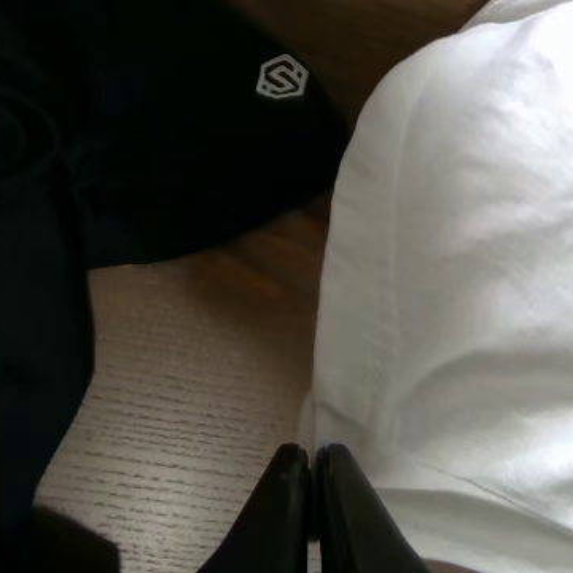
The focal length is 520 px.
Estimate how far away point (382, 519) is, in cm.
6.7
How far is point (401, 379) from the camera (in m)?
0.19
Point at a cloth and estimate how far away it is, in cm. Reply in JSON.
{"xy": [567, 360], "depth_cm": 20.1}
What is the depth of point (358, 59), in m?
0.20
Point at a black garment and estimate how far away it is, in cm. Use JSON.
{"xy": [46, 140], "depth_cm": 16.4}
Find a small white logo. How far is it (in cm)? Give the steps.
Position in the image: (284, 74)
Endpoints: (261, 72), (305, 82)
Span in the image = √((305 − 261)² + (82 − 72)²) = 45 px
True span ≈ 1.6 cm
Distance = focal length × true span ÷ span in the image = 520 × 1.6 ÷ 45 = 18.5 cm
